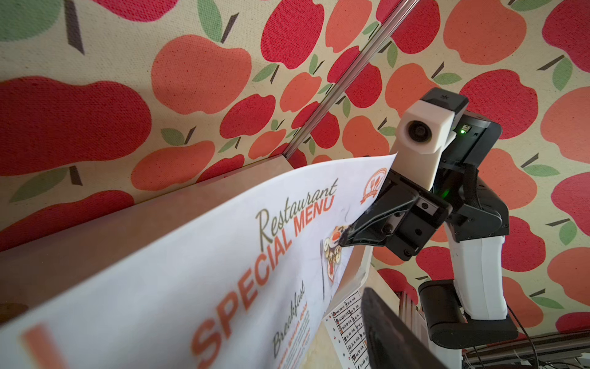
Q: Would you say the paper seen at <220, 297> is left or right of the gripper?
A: To center on the paper seen at <220, 297>, the arm must translate left.
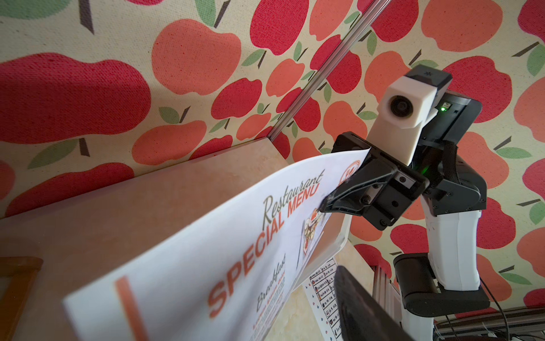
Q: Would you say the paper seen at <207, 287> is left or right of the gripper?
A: To center on the paper seen at <207, 287>, the arm must translate left.
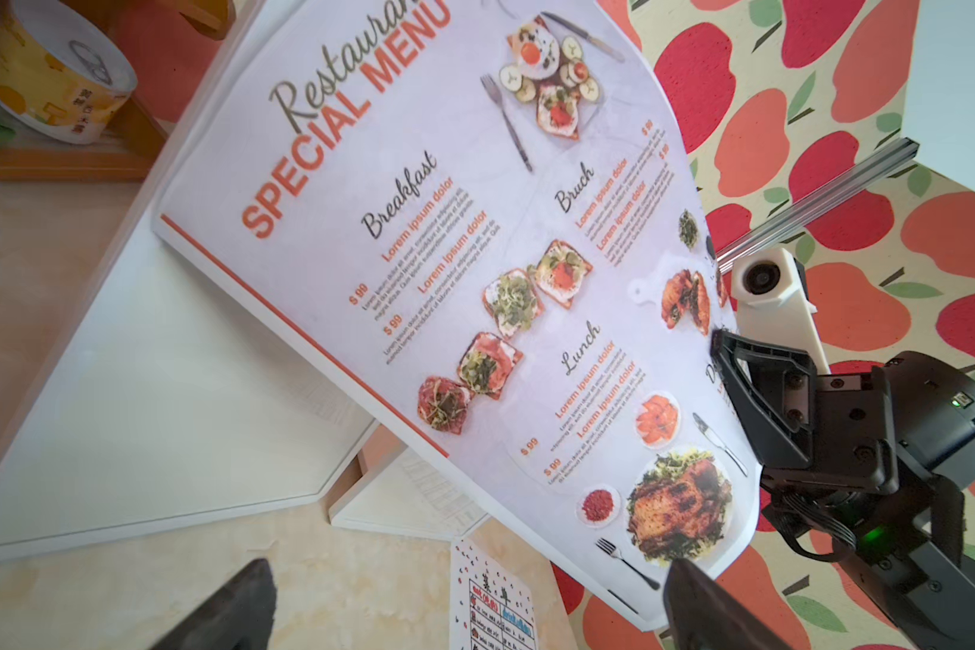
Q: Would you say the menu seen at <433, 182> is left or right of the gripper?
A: To center on the menu seen at <433, 182>, the arm must translate left.
